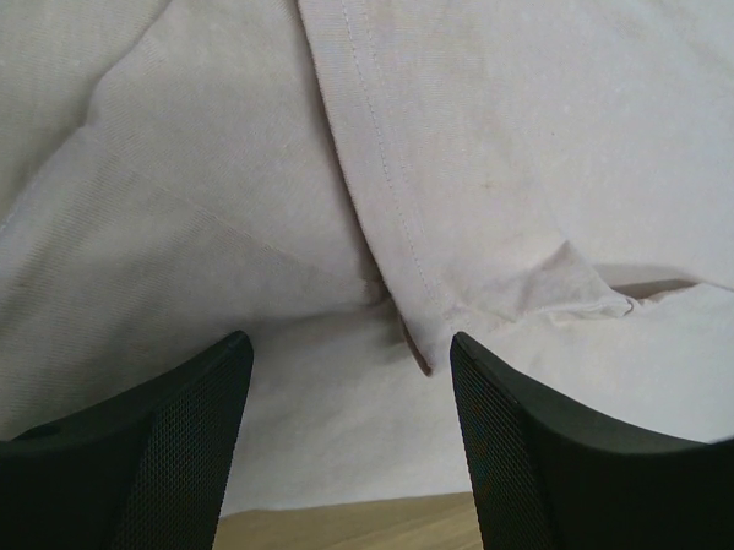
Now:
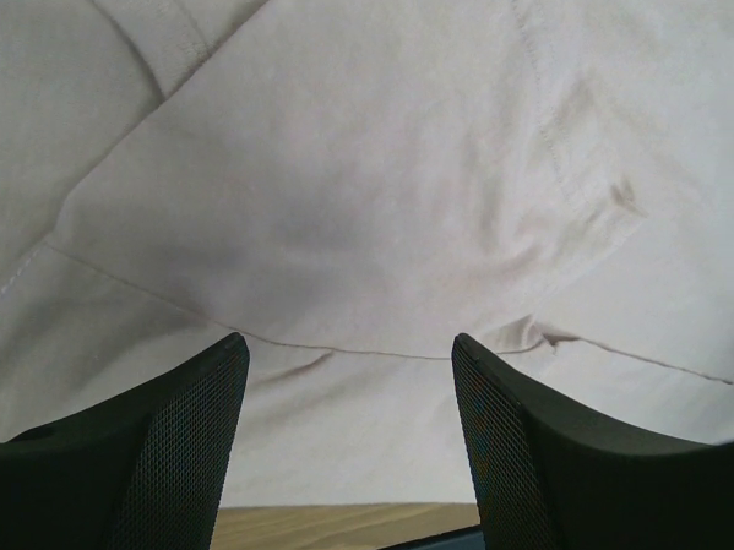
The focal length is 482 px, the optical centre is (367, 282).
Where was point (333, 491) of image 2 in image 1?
out of view
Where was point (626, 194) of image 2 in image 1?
hidden
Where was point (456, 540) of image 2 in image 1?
out of view
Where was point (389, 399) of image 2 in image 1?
out of view
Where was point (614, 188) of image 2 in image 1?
hidden
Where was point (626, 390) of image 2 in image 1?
out of view
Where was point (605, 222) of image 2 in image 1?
hidden
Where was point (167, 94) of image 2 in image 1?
out of view
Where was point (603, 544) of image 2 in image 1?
on the gripper
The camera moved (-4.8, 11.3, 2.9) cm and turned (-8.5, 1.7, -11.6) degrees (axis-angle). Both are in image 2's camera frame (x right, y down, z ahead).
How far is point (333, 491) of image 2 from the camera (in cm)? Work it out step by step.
Match in image 1: out of view, so can't triangulate
Estimated depth: about 24.4 cm
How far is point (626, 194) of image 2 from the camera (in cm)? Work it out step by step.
Match in image 1: hidden, so can't triangulate
Estimated depth: about 23.3 cm
